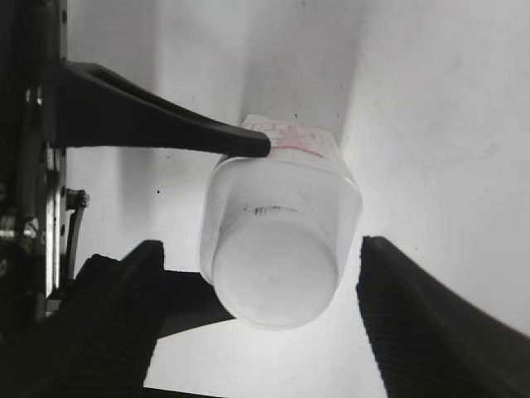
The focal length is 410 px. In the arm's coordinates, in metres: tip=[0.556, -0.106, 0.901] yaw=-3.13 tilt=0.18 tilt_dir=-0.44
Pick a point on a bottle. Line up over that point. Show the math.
Bottle: at (282, 211)
Spot straight below the gripper: (263, 268)
Error right in the picture ≈ 0.004 m
Error up in the picture ≈ 0.015 m
Picture right, in the arm's axes = (cos(yaw), sin(yaw)) = (cos(-3.13), sin(-3.13)) = (-1.000, -0.012)
Picture up, in the arm's axes = (-sin(yaw), cos(yaw)) = (0.012, -1.000)
Move = error right · picture right + error up · picture up = 0.004 · (-1.000, -0.012) + 0.015 · (0.012, -1.000) = (-0.004, -0.015) m
Target = tip + move = (0.556, -0.106) + (-0.004, -0.015) = (0.552, -0.121) m
Distance to move = √((-0.004)² + (-0.015)²) = 0.016 m
Lined up before moving (within 0.02 m)? 0.016 < 0.02, so yes
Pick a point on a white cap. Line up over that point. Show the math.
White cap: at (275, 269)
Spot straight below the gripper: (263, 268)
Error right in the picture ≈ 0.004 m
Error up in the picture ≈ 0.000 m
Picture right, in the arm's axes = (cos(yaw), sin(yaw)) = (cos(-3.13), sin(-3.13)) = (-1.000, -0.012)
Picture up, in the arm's axes = (-sin(yaw), cos(yaw)) = (0.012, -1.000)
Move = error right · picture right + error up · picture up = 0.004 · (-1.000, -0.012) + 0.000 · (0.012, -1.000) = (-0.004, 0.000) m
Target = tip + move = (0.556, -0.106) + (-0.004, 0.000) = (0.552, -0.106) m
Distance to move = √((-0.004)² + 0.000²) = 0.004 m
Lined up before moving (within 0.02 m)? 0.004 < 0.02, so yes
